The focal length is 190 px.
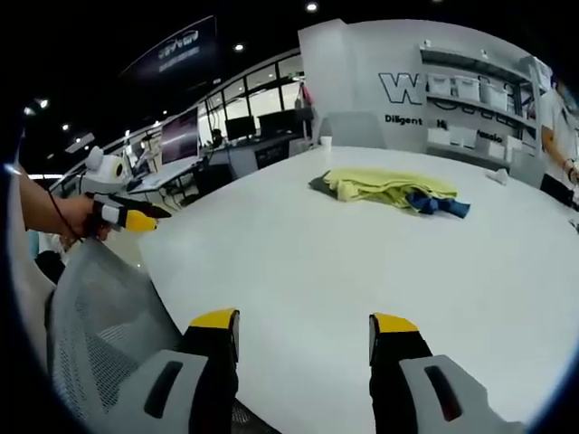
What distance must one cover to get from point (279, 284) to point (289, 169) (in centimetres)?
60.5

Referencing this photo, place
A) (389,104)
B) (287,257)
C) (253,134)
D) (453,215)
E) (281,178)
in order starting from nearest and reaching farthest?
(287,257), (453,215), (281,178), (389,104), (253,134)

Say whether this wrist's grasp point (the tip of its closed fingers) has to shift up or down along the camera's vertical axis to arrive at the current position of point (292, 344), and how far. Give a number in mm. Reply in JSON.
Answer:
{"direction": "down", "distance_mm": 71}

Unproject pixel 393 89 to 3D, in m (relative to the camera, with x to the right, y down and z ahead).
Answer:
(1.253, -1.825, 1.818)

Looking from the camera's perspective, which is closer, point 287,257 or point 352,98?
point 287,257

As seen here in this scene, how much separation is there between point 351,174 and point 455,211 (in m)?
0.293

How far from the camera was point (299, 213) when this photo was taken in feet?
1.389

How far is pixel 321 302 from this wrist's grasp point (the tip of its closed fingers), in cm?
10.0

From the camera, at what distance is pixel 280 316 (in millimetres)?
210

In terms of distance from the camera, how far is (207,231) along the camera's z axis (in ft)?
1.379

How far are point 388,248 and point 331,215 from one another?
150mm

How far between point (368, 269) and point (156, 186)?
658 millimetres

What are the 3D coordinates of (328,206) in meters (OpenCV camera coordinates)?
(0.068, -0.046, 0.434)

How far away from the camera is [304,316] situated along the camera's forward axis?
205mm

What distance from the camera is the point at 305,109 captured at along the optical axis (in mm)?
2308

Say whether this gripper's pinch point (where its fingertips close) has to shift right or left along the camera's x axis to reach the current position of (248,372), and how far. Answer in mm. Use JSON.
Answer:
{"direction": "left", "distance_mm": 64}

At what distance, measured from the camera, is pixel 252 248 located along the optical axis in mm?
336

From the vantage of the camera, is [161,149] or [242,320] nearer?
[242,320]

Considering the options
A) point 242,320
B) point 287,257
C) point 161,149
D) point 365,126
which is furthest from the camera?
point 365,126

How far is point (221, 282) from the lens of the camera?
10.63 inches

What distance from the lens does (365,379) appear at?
0.129 metres

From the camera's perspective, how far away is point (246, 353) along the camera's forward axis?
0.561ft

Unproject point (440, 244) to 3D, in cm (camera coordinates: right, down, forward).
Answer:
(24.3, 3.1, 26.5)

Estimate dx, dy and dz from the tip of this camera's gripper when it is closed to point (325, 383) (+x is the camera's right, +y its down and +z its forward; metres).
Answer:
(0.013, 0.092, 0.006)

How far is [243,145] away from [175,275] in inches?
92.02

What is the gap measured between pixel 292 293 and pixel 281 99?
4101 millimetres

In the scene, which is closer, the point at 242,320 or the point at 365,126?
the point at 242,320
